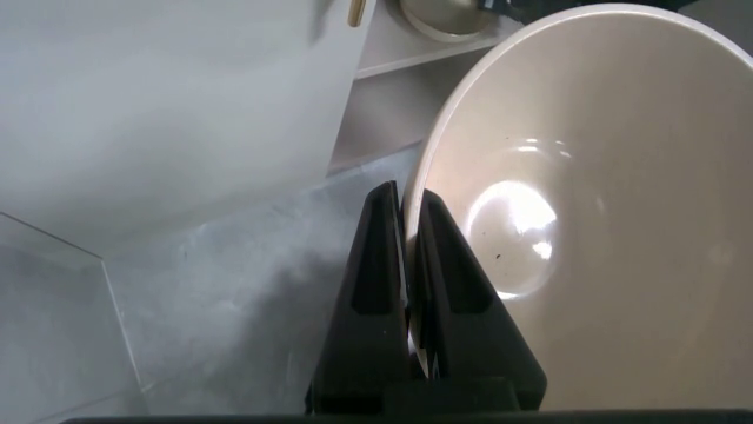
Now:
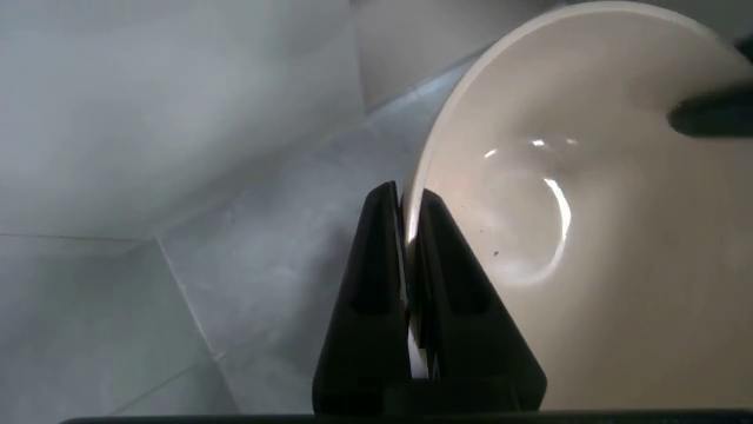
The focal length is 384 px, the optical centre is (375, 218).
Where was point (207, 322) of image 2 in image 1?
[141, 351]
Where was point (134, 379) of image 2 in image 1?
[74, 393]
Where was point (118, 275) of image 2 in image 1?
[69, 289]
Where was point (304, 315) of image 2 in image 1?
[242, 349]
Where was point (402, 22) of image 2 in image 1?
[358, 114]
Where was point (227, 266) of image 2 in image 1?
[172, 297]
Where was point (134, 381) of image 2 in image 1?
[74, 395]
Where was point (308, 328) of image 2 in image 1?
[245, 362]
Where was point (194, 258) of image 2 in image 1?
[140, 286]
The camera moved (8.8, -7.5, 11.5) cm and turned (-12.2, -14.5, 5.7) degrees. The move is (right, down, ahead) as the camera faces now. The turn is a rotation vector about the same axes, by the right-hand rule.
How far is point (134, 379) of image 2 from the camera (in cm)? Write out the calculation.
In image 1: (74, 393)
Lens distortion: small
Corrected for the turn = (74, 393) rotated by (12.2, 14.5, -5.7) degrees = (232, 304)
Shift in x = 232 - 134 = 98 px
Pixels from centre = 232 - 375 = -143 px
Depth = (focal length * move right - pixels from centre * move ahead) / shift = (384 * 8.8 - (-143) * 11.5) / 98 = (3379.2 - (-1644.5)) / 98 = 5023.7 / 98 = 51.3 cm
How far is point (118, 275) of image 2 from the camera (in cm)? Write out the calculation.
In image 1: (69, 289)
Lens distortion: small
Corrected for the turn = (69, 289) rotated by (12.2, 14.5, -5.7) degrees = (211, 223)
Shift in x = 211 - 118 = 93 px
Pixels from centre = 211 - 375 = -164 px
Depth = (focal length * move right - pixels from centre * move ahead) / shift = (384 * 8.8 - (-164) * 11.5) / 93 = (3379.2 - (-1886)) / 93 = 5265.2 / 93 = 56.6 cm
